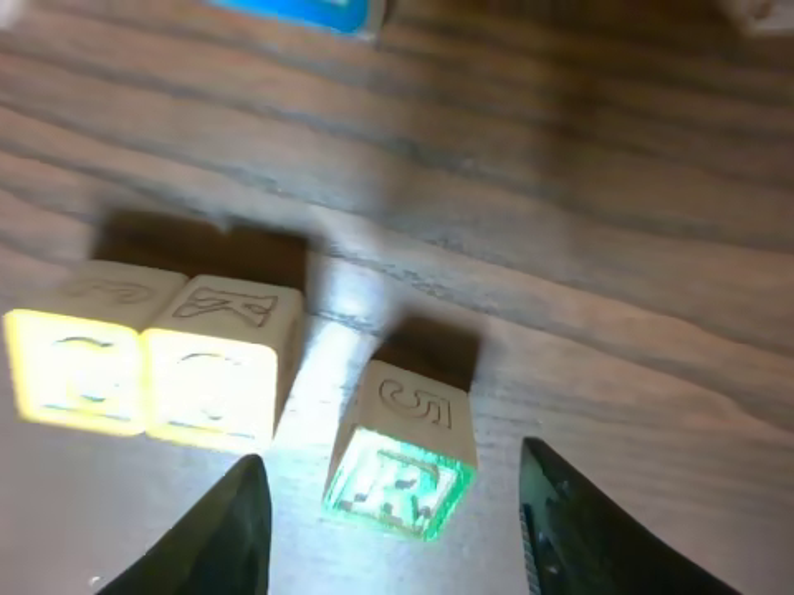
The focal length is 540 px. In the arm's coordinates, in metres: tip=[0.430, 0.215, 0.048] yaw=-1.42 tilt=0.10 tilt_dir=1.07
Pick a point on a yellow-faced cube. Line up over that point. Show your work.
Yellow-faced cube: pixel (73, 331)
Going straight down, the gripper lands at: (394, 353)
Gap right in the image ≈ -0.068 m
Gap up in the image ≈ 0.017 m
Image right, in the arm's axes = (cos(yaw), sin(yaw)) = (cos(-1.42), sin(-1.42)) = (0.150, -0.989)
Image up, in the arm's axes = (-sin(yaw), cos(yaw)) = (0.989, 0.150)
Move = gap right × image right + gap up × image up = -0.068 × (0.150, -0.989) + 0.017 × (0.989, 0.150) = (0.007, 0.070) m
Target = tip + move = (0.430, 0.215) + (0.007, 0.070) = (0.437, 0.285) m
Length of the move = √(0.007² + 0.070²) = 0.070 m
Lined up before moving (within 0.02 m)? 0.070 ≥ 0.02, so no
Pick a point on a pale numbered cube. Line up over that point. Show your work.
Pale numbered cube: pixel (404, 465)
Going straight down, the gripper lands at: (394, 353)
Gap right in the image ≈ 0.004 m
Gap up in the image ≈ -0.015 m
Image right, in the arm's axes = (cos(yaw), sin(yaw)) = (cos(-1.42), sin(-1.42)) = (0.150, -0.989)
Image up, in the arm's axes = (-sin(yaw), cos(yaw)) = (0.989, 0.150)
Move = gap right × image right + gap up × image up = 0.004 × (0.150, -0.989) + (-0.015) × (0.989, 0.150) = (-0.014, -0.006) m
Target = tip + move = (0.430, 0.215) + (-0.014, -0.006) = (0.416, 0.209) m
Length of the move = √((-0.014)² + (-0.006)²) = 0.015 m
Lined up before moving (within 0.02 m)? 0.015 < 0.02, so yes
